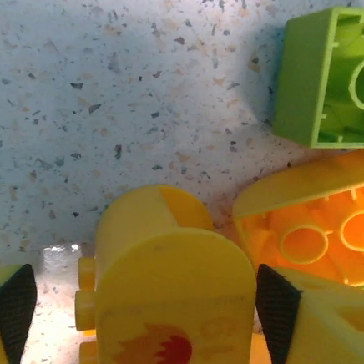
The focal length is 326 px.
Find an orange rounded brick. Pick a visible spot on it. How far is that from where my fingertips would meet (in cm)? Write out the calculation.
Where the fingertips would meet: pixel (145, 282), depth ~ 9.3 cm
Orange rounded brick: pixel (163, 280), depth ~ 7.2 cm
Forward = object depth - fingertip depth = 7.2 - 9.3 = -2.1 cm
Right of the fingertips ~ 0.4 cm
Down from the fingertips ~ -0.8 cm
Straight-line distance = sqrt(forward**2 + right**2 + down**2) = sqrt((-2.1)**2 + 0.4**2 + (-0.8)**2) = 2.3 cm
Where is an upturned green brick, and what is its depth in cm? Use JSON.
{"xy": [341, 80], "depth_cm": 7.9}
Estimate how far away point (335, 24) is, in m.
0.072
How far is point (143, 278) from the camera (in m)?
0.072
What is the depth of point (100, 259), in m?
0.080
